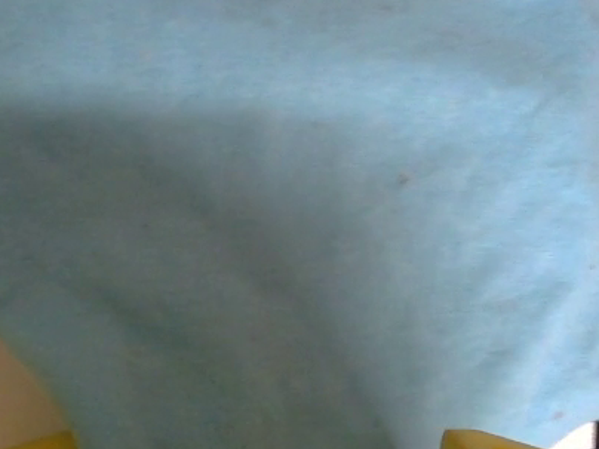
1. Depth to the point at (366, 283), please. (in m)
0.126
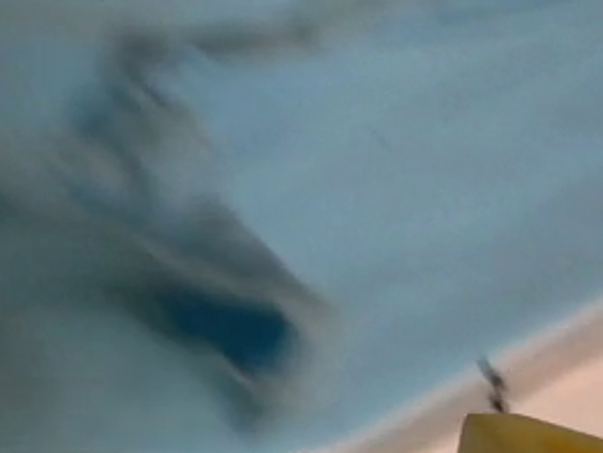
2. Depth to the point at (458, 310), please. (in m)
0.240
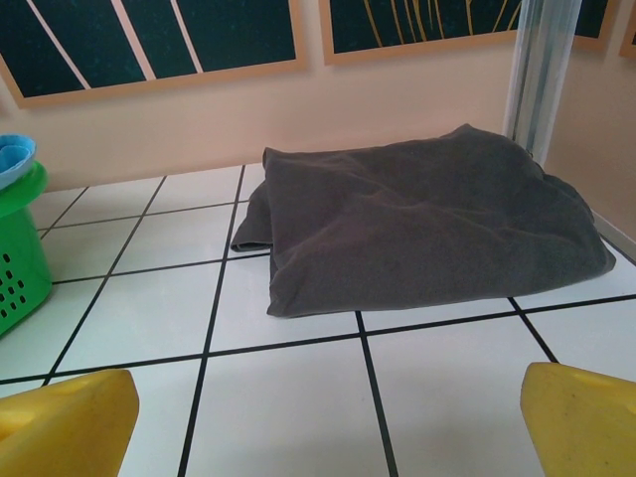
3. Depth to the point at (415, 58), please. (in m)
0.446
